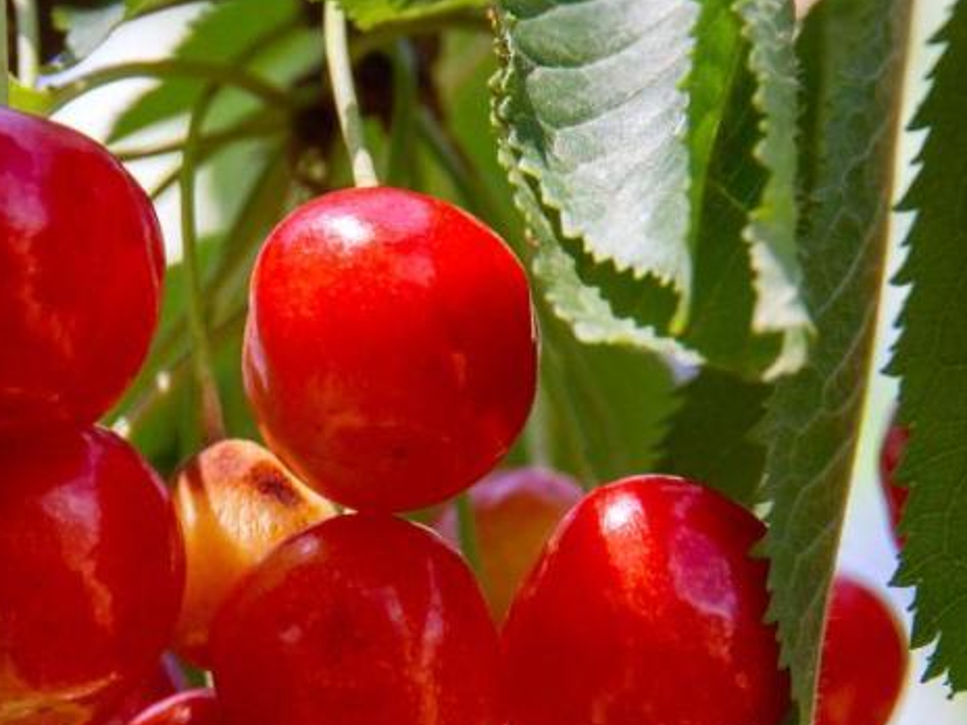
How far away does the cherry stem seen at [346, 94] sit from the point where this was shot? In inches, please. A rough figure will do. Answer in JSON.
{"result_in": 11}
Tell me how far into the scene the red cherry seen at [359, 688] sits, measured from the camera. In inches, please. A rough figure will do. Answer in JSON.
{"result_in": 10}
